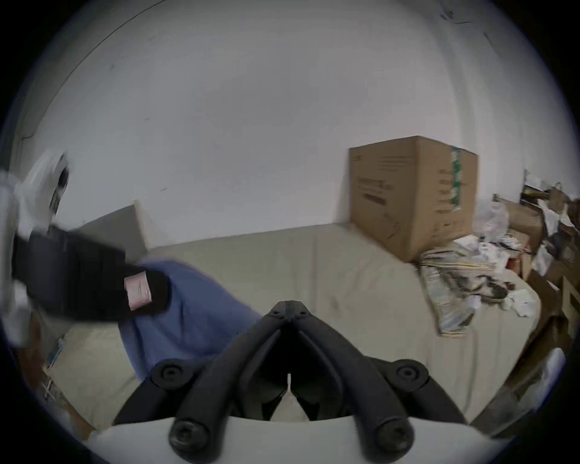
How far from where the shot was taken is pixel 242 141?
0.905m

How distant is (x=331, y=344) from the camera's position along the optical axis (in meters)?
0.062

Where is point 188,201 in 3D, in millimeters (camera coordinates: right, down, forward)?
(-657, -203, 980)

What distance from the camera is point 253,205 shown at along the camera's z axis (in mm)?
1049

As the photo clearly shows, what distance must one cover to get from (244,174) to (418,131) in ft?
4.530

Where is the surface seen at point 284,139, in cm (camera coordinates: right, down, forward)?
(-3.4, -55.4, 93.2)

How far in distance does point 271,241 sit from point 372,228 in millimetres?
554

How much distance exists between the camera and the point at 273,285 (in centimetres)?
56.7

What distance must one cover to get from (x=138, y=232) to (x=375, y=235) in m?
1.519

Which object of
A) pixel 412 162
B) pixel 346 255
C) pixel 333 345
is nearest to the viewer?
pixel 333 345

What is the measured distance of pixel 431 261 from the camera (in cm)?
47.4

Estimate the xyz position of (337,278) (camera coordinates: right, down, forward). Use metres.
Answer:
(0.164, 0.161, 0.565)

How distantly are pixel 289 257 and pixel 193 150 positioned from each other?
2.841 ft

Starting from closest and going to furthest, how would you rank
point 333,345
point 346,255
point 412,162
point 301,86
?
1. point 333,345
2. point 412,162
3. point 346,255
4. point 301,86

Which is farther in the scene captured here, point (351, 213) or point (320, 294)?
point (351, 213)

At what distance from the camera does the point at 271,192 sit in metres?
1.036

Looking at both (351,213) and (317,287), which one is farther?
(351,213)

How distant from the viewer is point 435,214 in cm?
53.0

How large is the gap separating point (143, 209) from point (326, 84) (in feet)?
4.975

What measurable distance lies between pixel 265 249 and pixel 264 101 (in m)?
0.871

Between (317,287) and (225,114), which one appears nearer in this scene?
(317,287)

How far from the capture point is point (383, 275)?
21.52 inches

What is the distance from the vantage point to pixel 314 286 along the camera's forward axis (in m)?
0.538
